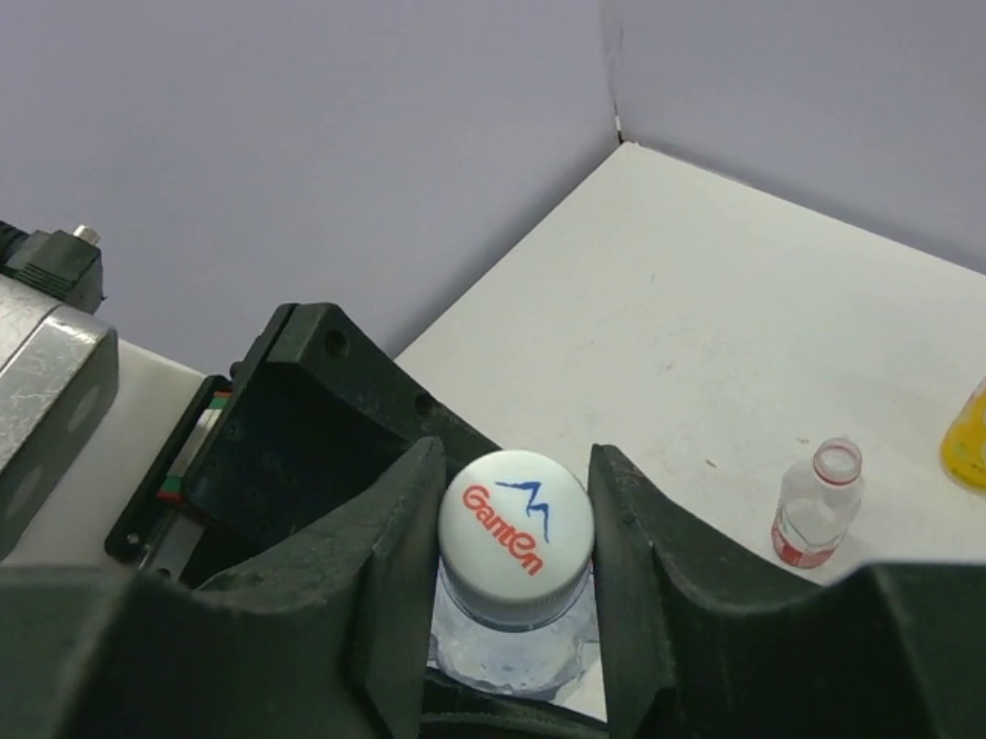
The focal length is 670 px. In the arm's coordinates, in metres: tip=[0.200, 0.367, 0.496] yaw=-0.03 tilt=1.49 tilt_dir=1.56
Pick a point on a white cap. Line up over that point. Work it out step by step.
White cap: pixel (516, 508)
Going straight down, the gripper lands at: (671, 733)
Error right in the picture ≈ 0.003 m
Error up in the picture ≈ -0.019 m (as if seen from straight overhead; perspective puts the point's pixel above the landing spot)
Picture right, in the arm's axes = (cos(yaw), sin(yaw)) = (cos(-0.03), sin(-0.03)) = (1.000, -0.030)
Picture up, in the arm's axes = (-sin(yaw), cos(yaw)) = (0.030, 1.000)
Move = error right * picture right + error up * picture up = 0.003 * (1.000, -0.030) + (-0.019) * (0.030, 1.000) = (0.002, -0.019) m
Target = tip + move = (0.200, 0.367) + (0.002, -0.019) = (0.202, 0.348) m
Length of the move = sqrt(0.002^2 + (-0.019)^2) = 0.019 m
Lined up already (within 0.02 m)? 0.019 < 0.02, so yes
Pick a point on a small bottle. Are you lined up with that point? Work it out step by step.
Small bottle: pixel (820, 493)
Going straight down, the gripper lands at: (671, 733)
Error right in the picture ≈ 0.132 m
Error up in the picture ≈ 0.135 m
Picture right, in the arm's axes = (cos(yaw), sin(yaw)) = (cos(-0.03), sin(-0.03)) = (1.000, -0.030)
Picture up, in the arm's axes = (-sin(yaw), cos(yaw)) = (0.030, 1.000)
Move = error right * picture right + error up * picture up = 0.132 * (1.000, -0.030) + 0.135 * (0.030, 1.000) = (0.136, 0.131) m
Target = tip + move = (0.200, 0.367) + (0.136, 0.131) = (0.336, 0.498) m
Length of the move = sqrt(0.136^2 + 0.131^2) = 0.189 m
Lined up (within 0.02 m)? 0.189 >= 0.02, so no
